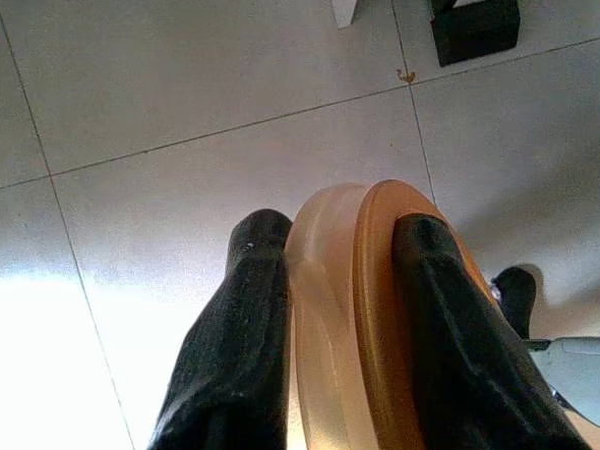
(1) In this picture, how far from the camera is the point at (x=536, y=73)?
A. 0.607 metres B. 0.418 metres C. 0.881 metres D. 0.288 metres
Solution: A
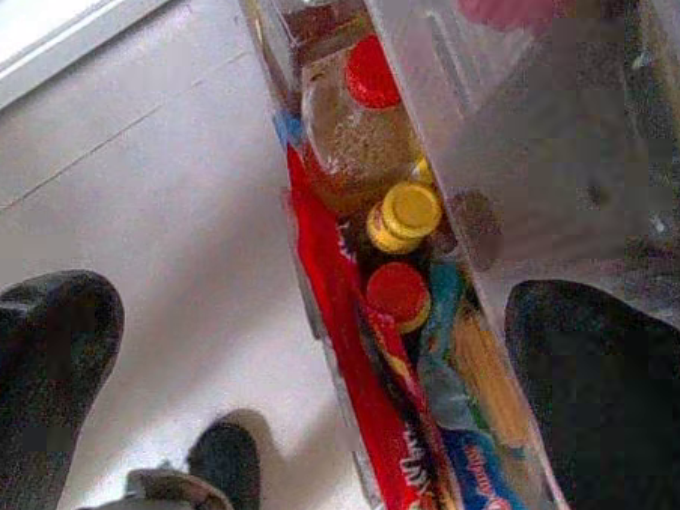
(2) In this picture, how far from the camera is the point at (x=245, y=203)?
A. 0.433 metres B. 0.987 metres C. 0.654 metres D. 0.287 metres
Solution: C
